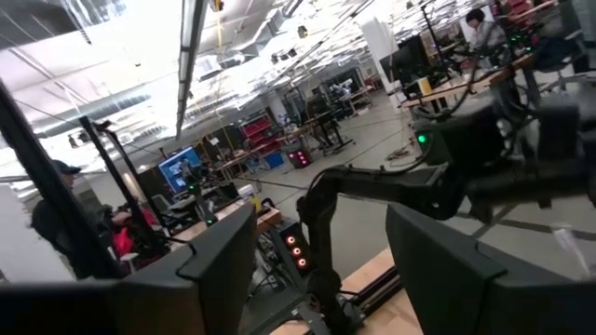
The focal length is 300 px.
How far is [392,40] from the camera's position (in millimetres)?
4855

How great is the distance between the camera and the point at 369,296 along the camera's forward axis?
817 mm

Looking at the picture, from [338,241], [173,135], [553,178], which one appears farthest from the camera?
[173,135]

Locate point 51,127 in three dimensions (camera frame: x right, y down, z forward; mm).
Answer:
(-3420, -533, 4179)

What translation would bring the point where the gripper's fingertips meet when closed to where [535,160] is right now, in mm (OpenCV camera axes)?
(264, -24, 233)

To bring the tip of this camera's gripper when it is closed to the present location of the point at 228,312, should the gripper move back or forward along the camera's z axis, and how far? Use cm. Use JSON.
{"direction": "back", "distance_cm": 3.4}

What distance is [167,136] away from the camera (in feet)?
16.743

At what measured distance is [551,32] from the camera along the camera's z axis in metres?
3.815

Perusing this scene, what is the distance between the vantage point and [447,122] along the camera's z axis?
0.389 m

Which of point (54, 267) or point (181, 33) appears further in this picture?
point (54, 267)

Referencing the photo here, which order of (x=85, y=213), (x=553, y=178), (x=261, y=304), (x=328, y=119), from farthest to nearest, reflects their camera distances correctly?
(x=328, y=119) > (x=261, y=304) > (x=85, y=213) > (x=553, y=178)

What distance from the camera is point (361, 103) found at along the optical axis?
5.819 meters

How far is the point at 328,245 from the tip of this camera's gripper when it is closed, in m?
0.578

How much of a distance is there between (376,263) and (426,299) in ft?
3.133

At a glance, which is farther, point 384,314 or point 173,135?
point 173,135

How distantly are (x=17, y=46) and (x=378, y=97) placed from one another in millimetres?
5175

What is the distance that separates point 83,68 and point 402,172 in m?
4.168

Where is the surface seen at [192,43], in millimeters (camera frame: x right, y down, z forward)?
(-957, -1120, 2761)

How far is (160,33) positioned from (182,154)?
4.291ft

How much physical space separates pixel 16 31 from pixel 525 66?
451.1 cm

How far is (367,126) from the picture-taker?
6.011m

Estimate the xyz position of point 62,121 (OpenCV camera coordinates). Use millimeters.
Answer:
(-3289, -616, 4212)

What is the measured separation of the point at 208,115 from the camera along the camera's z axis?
5.370 m

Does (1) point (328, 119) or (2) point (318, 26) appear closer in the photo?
(2) point (318, 26)

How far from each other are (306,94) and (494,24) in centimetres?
318.1

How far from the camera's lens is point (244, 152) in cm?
563.8

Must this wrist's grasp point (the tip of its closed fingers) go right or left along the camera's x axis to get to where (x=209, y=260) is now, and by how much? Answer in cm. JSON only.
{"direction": "left", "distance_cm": 2.9}
